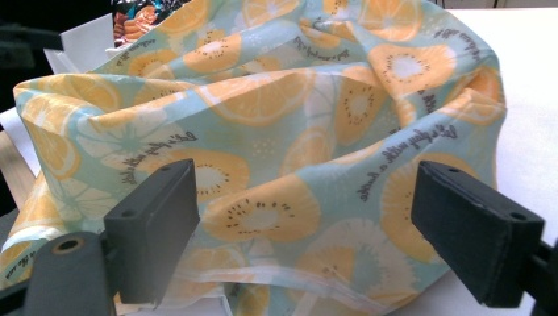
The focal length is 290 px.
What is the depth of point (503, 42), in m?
0.313
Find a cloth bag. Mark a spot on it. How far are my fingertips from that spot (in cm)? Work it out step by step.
Where the fingertips would meet: pixel (301, 174), depth: about 11.2 cm
Cloth bag: pixel (296, 99), depth: about 13.8 cm
Ahead = object depth - fingertip depth = 13.8 - 11.2 = 2.6 cm
Right of the fingertips: about 0.0 cm
Down from the fingertips: about -3.5 cm
Straight-line distance = sqrt(ahead^2 + right^2 + down^2) = sqrt(2.6^2 + 0.0^2 + (-3.5)^2) = 4.4 cm
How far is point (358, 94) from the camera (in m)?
0.152
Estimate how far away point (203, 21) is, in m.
0.247
